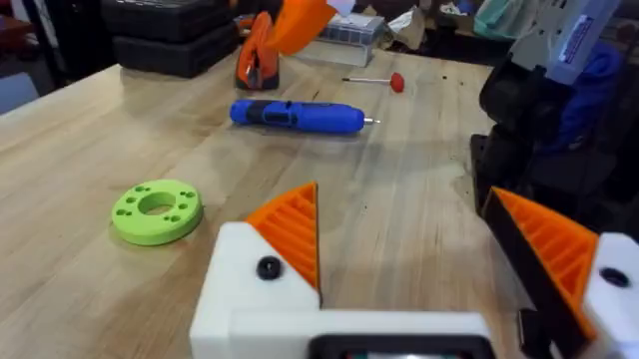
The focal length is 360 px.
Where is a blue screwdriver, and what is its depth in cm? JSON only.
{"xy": [298, 116], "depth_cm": 54.0}
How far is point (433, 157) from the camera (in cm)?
53.2
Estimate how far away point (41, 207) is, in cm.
39.8
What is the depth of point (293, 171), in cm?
48.2
